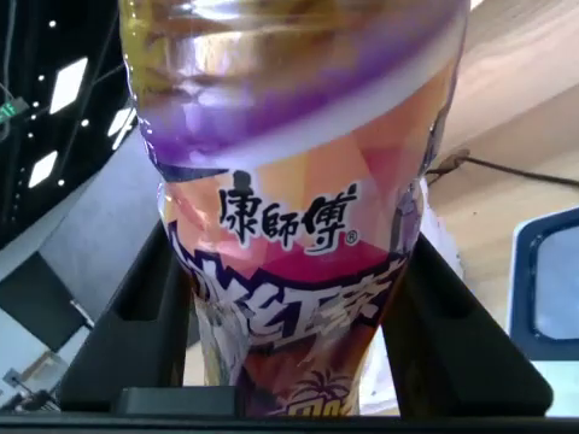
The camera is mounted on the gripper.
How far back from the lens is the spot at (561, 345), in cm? I'd say 19.2 centimetres.
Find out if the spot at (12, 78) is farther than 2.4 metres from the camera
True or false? True
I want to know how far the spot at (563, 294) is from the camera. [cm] Around 20.9 centimetres.
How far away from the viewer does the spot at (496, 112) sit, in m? It's 0.515 metres away.
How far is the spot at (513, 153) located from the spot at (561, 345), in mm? ~314 millimetres
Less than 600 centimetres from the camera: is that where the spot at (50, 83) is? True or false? True
